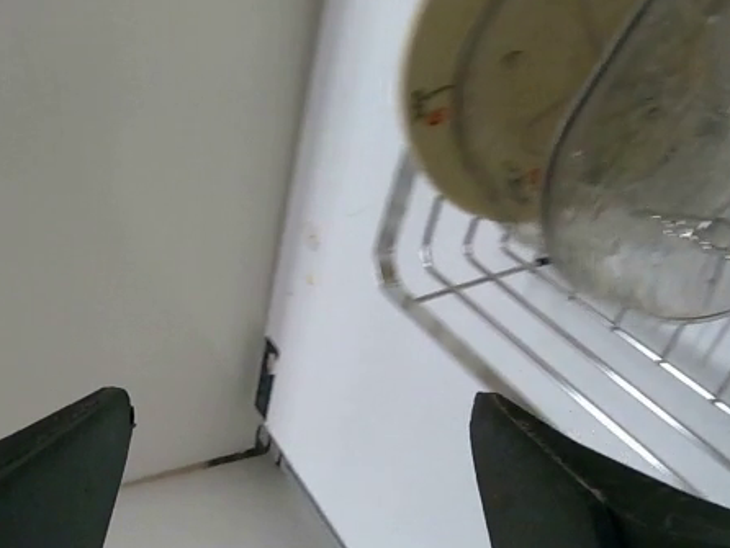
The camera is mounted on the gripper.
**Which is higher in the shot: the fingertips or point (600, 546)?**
the fingertips

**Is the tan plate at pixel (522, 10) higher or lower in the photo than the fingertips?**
higher

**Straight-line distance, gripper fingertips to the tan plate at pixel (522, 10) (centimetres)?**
19.5

